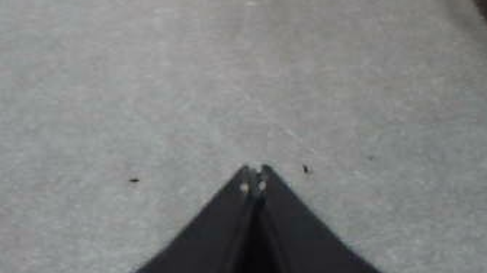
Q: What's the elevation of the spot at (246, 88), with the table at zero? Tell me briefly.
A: Measured up from the table, the spot at (246, 88) is at 0.0 inches.
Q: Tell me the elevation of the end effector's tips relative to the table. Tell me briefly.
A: The fingertips are 4.1 inches off the table.
